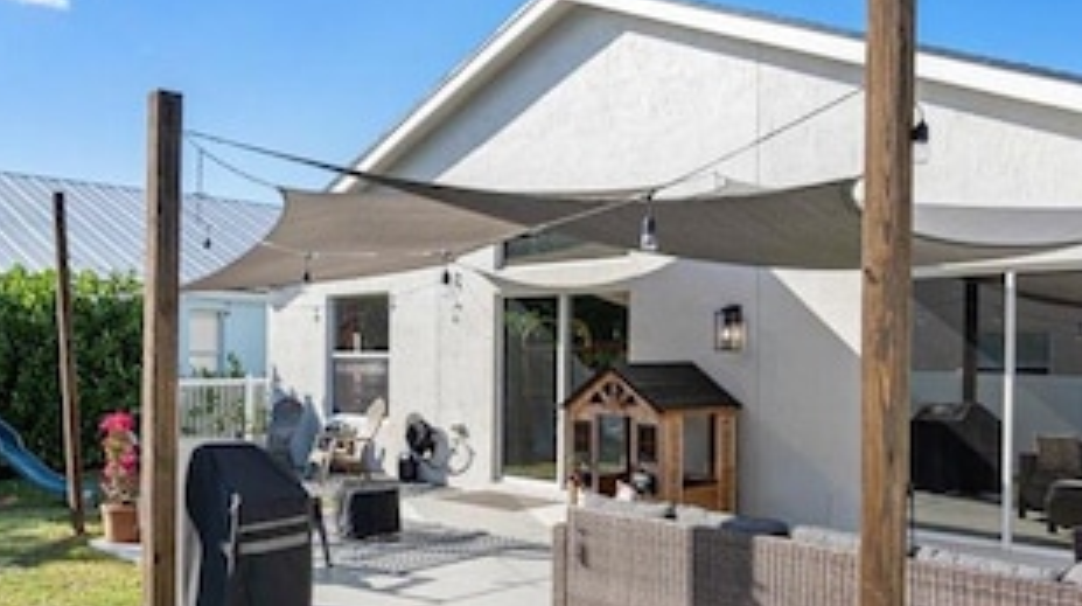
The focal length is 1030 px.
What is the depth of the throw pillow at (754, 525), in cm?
504.5
